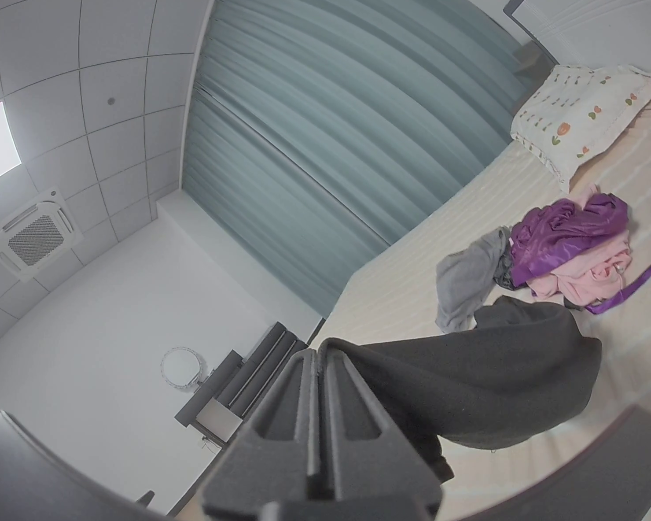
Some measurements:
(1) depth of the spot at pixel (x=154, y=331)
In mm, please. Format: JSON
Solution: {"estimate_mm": 2361}
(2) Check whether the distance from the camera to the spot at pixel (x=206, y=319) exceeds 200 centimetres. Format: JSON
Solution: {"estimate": true}
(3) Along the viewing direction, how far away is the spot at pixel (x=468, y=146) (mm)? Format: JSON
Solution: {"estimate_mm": 1217}
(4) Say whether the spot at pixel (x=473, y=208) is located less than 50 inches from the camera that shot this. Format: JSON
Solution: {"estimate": true}
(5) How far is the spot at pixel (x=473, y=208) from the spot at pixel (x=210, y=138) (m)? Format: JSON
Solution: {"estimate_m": 2.522}
